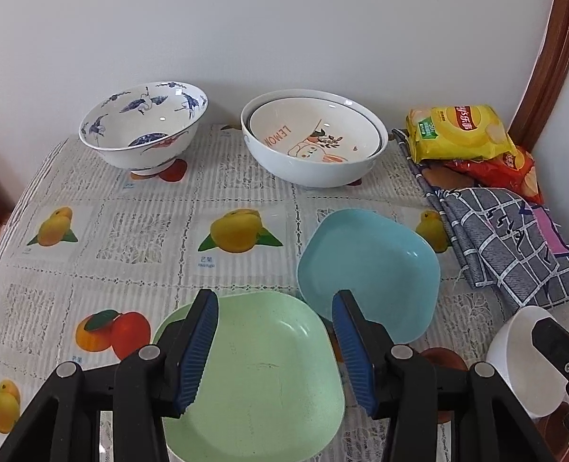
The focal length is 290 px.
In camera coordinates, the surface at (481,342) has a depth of 255 mm.
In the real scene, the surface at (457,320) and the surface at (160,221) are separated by 355 mm, point to point.
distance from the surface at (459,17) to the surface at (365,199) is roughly 383 mm
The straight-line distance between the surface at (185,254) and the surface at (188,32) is 326 mm.
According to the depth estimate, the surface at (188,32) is 343 mm from the camera.
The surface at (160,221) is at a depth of 317 mm.
